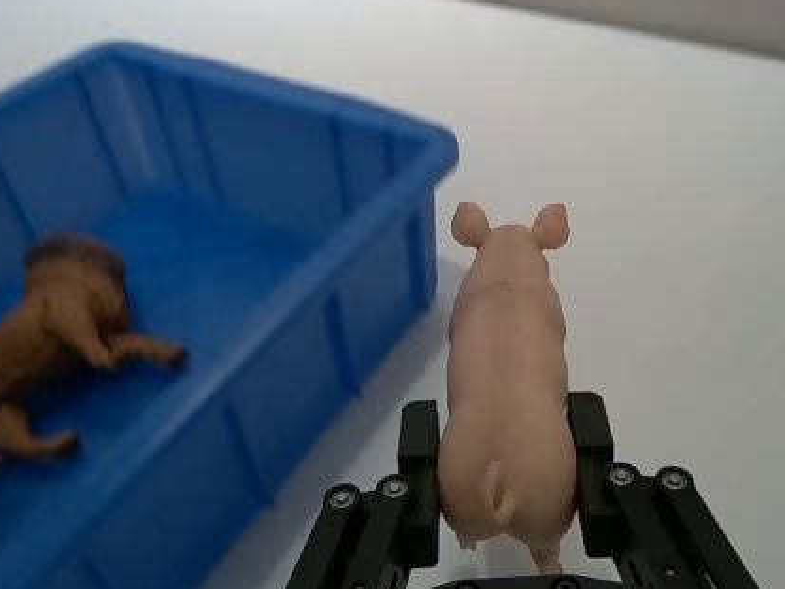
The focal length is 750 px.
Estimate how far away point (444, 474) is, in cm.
15.3
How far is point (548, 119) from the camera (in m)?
0.407
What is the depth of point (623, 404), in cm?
26.2
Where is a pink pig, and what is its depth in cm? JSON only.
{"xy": [504, 316], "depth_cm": 17.5}
